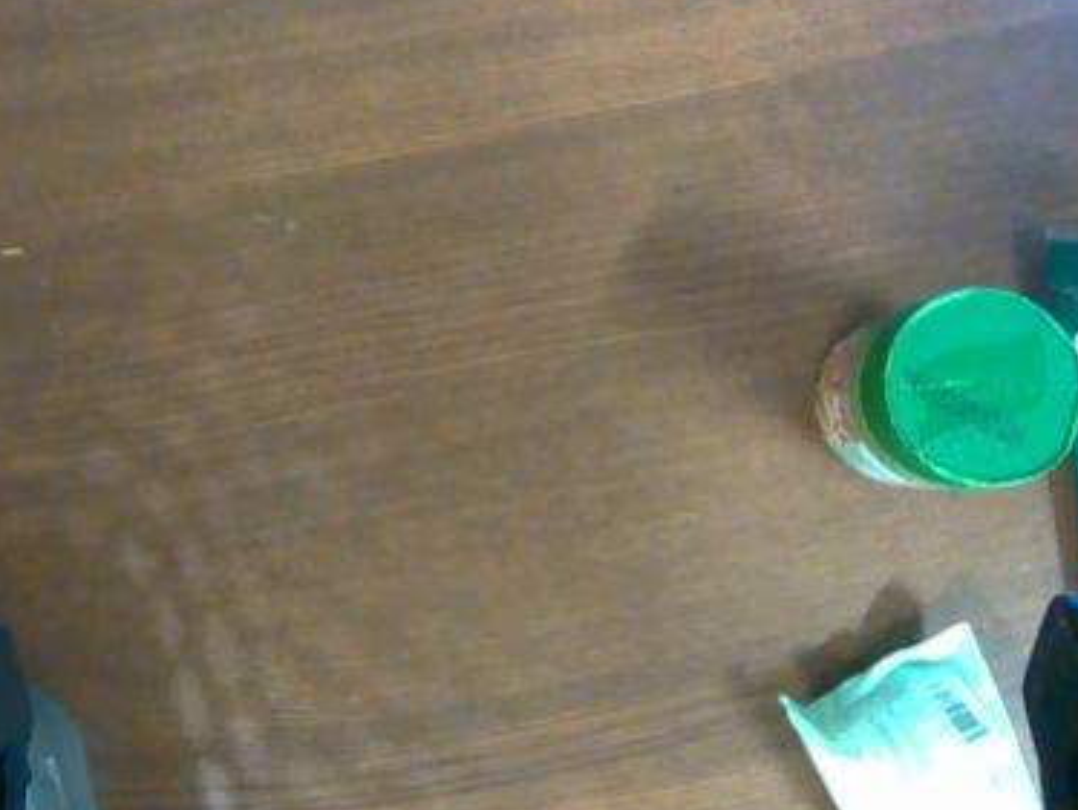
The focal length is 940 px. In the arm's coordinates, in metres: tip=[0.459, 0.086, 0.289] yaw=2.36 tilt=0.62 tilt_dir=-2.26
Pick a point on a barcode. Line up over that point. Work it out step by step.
Barcode: pixel (952, 704)
Where the gripper would land: (546, 541)
Offset right in the picture ≈ 0.150 m
Offset up in the picture ≈ -0.056 m
Picture right, in the arm's axes = (cos(yaw), sin(yaw)) = (cos(2.36), sin(2.36)) = (-0.710, 0.704)
Picture up, in the arm's axes = (-sin(yaw), cos(yaw)) = (-0.704, -0.710)
Move = offset right × picture right + offset up × picture up = 0.150 × (-0.710, 0.704) + (-0.056) × (-0.704, -0.710) = (-0.067, 0.145) m
Target = tip + move = (0.459, 0.086) + (-0.067, 0.145) = (0.392, 0.231) m
Length of the move = √((-0.067)² + 0.145²) = 0.160 m
Lined up before the move (within 0.02 m)? 0.160 ≥ 0.02, so no
